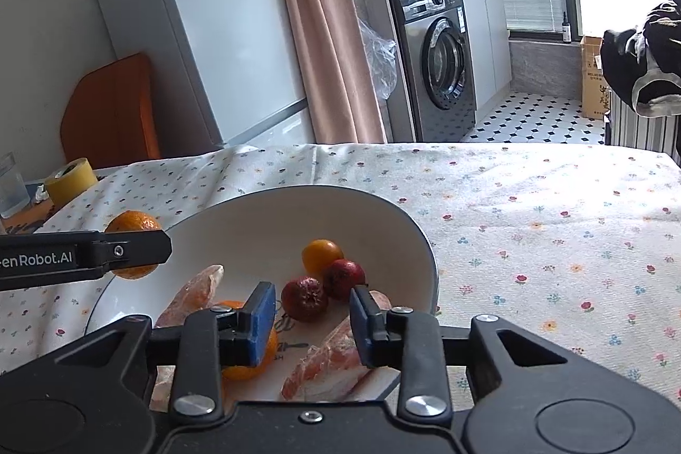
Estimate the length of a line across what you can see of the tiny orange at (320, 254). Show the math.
True size ≈ 2.4 cm
Endpoints: (304, 268), (335, 243)
Size in the image = sqrt((335 - 304)^2 + (268 - 243)^2) = 40 px
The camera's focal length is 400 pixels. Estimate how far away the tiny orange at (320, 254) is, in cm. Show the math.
Distance from the camera = focal length * true size / size in the image = 400 * 2.4 / 40 = 24.0 cm
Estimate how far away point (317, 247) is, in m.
0.238
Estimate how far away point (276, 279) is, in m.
0.254
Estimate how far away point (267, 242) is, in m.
0.274
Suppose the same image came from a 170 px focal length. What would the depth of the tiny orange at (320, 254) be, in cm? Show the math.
Distance from the camera = focal length * true size / size in the image = 170 * 2.4 / 40 = 10.2 cm
